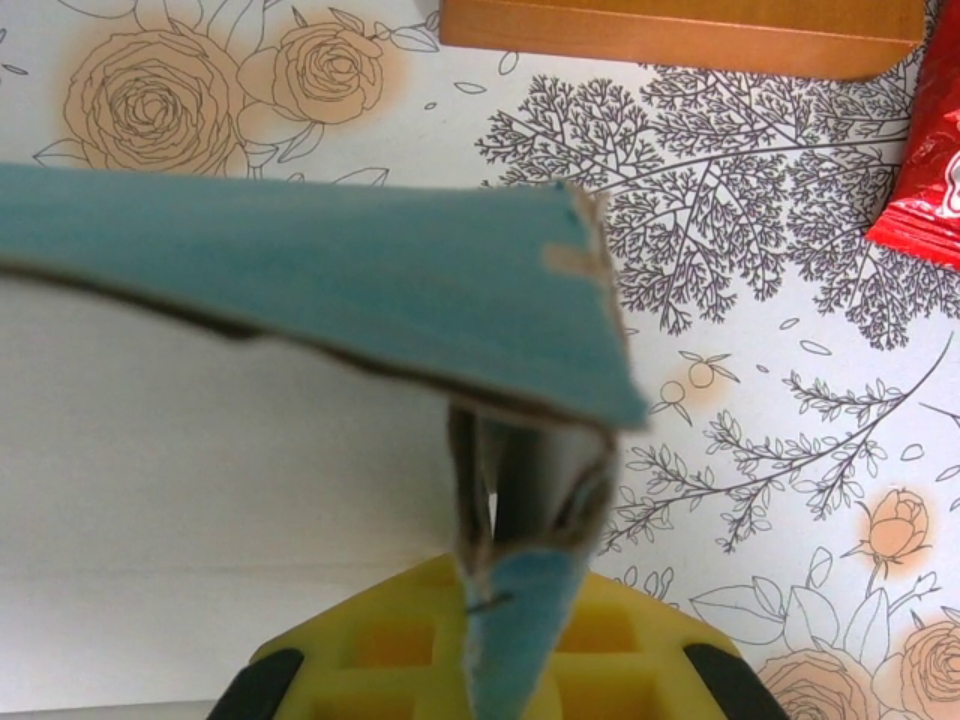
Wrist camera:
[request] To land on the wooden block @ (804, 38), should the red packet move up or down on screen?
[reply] up
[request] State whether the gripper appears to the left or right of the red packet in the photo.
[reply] left
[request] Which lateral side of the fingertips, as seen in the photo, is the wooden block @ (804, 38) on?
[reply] right
